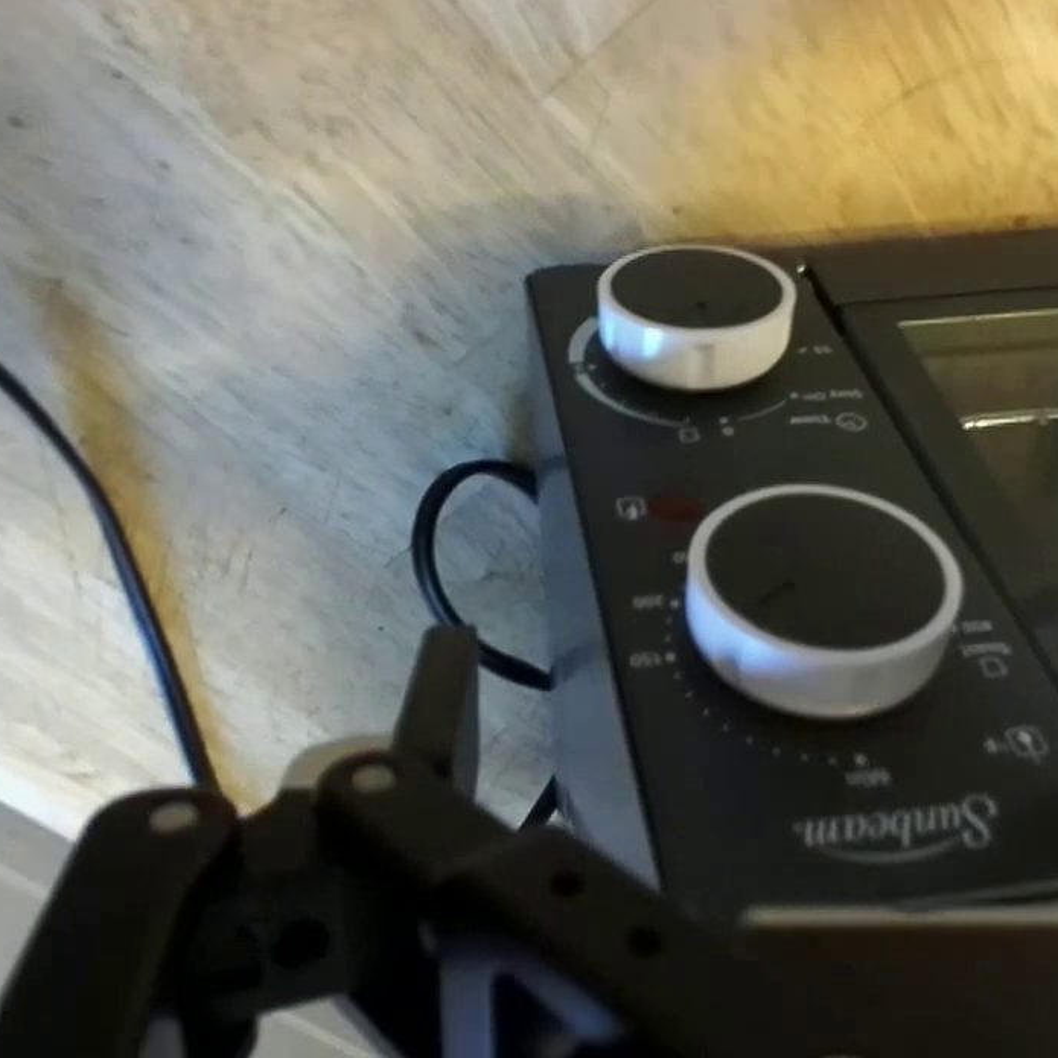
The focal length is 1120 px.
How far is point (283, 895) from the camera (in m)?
0.111
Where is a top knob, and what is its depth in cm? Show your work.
Position in the image: (694, 302)
Edge pixels: (599, 318), (792, 318)
Size in pixels = 792 - 599 = 193 px
Physical size ≈ 4.1 cm
Distance = focal length · physical size / size in pixels = 1120 · 4.1 / 193 = 23.8 cm
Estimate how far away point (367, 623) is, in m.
0.369
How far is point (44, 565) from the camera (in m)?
0.342
